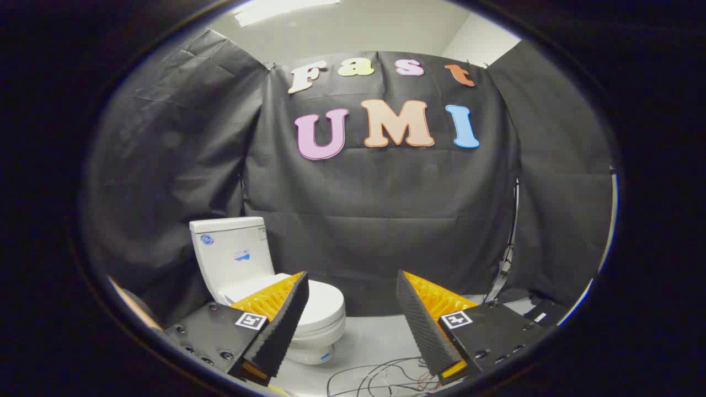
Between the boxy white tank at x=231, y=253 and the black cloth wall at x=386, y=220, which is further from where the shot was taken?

black cloth wall

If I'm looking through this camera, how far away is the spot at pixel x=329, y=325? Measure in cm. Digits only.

39.0

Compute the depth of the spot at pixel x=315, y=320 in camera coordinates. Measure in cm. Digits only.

37.2

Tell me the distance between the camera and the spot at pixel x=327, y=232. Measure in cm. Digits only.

84.5

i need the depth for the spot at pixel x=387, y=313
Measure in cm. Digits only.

82.4

